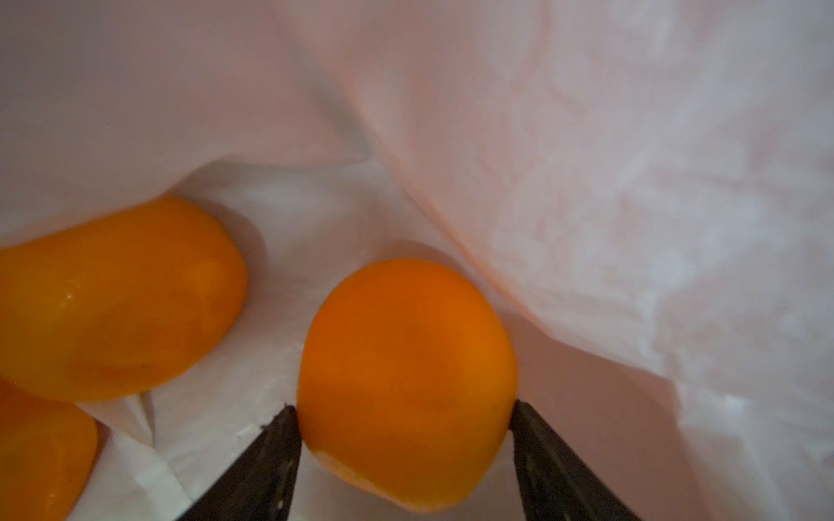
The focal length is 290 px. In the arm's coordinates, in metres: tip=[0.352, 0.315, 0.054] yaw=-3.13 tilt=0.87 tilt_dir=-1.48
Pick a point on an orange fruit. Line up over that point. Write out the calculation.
Orange fruit: pixel (409, 375)
Going straight down, the gripper lands at: (404, 418)
Offset right in the image ~ 0.003 m
Offset up in the image ~ 0.012 m
Image right, in the arm's axes = (cos(yaw), sin(yaw)) = (cos(-3.13), sin(-3.13)) = (-1.000, -0.012)
Image up, in the arm's axes = (-sin(yaw), cos(yaw)) = (0.012, -1.000)
Move = offset right * image right + offset up * image up = 0.003 * (-1.000, -0.012) + 0.012 * (0.012, -1.000) = (-0.003, -0.012) m
Goal = tip + move = (0.352, 0.315) + (-0.003, -0.012) = (0.349, 0.303) m
Distance to move = sqrt((-0.003)**2 + (-0.012)**2) = 0.012 m
Lined up before the move (within 0.02 m)? 0.012 < 0.02, so yes
